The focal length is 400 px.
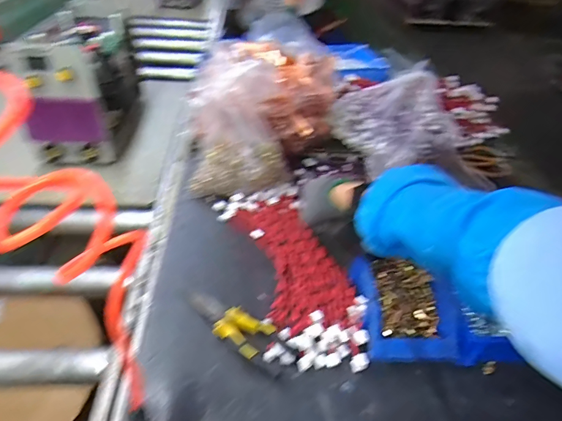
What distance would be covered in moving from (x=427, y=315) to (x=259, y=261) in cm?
26.3

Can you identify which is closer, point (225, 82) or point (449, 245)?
point (449, 245)

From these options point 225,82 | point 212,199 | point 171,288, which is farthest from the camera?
point 212,199

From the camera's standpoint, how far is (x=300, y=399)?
0.482 meters

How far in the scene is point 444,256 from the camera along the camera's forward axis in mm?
384

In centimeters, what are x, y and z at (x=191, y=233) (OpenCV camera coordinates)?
(-15.5, 4.0, 69.3)

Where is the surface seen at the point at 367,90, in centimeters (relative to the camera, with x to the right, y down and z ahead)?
(21.7, -30.0, 100.7)

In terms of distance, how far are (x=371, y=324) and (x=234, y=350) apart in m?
0.181

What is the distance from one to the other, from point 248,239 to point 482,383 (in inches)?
15.46

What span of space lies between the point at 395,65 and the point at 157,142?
34.88 inches

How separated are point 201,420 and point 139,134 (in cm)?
73.4

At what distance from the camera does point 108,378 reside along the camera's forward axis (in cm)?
50.0

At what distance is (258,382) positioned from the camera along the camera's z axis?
0.492m

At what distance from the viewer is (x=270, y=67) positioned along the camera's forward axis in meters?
0.730

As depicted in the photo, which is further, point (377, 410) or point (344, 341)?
point (344, 341)

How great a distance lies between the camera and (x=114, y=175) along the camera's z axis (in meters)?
0.848

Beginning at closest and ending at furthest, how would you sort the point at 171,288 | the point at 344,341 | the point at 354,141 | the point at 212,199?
the point at 344,341 → the point at 171,288 → the point at 212,199 → the point at 354,141

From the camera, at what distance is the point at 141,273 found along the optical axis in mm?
632

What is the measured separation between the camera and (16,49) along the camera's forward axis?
72.1 centimetres

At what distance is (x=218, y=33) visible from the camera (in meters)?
1.610

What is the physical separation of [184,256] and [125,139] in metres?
0.431

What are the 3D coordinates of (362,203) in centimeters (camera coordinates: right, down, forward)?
(10.0, -0.9, 49.2)

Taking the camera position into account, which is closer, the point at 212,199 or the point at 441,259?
the point at 441,259
